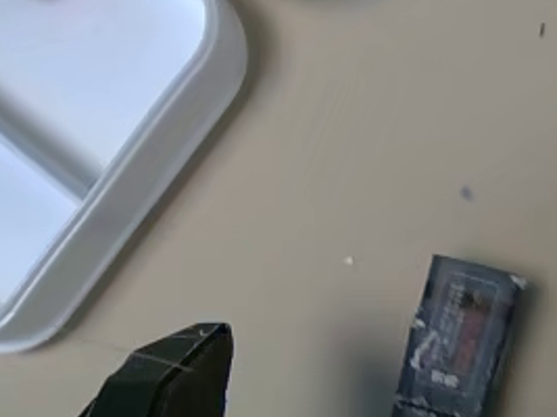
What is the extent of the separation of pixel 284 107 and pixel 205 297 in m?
0.039

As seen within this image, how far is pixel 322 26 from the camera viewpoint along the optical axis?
16.5cm

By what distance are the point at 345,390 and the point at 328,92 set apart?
57 millimetres

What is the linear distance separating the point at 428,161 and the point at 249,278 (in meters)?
0.040

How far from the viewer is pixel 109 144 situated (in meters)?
0.168

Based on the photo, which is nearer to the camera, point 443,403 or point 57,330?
point 443,403

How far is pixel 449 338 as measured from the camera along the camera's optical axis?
13.6cm

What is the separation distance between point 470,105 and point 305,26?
36 millimetres

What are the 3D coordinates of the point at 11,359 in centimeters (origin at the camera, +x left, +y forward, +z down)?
(5.1, 16.5, 3.0)

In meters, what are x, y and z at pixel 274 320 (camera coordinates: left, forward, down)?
(0.001, 0.153, 0.021)

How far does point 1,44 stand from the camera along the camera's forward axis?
7.05 inches

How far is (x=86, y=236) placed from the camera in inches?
6.22

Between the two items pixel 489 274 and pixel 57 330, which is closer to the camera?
pixel 489 274

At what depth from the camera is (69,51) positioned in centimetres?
17.5

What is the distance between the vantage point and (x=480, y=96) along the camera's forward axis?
152 mm

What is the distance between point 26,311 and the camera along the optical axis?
15.8cm

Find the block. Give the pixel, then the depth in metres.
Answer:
[451,378], 0.134 metres
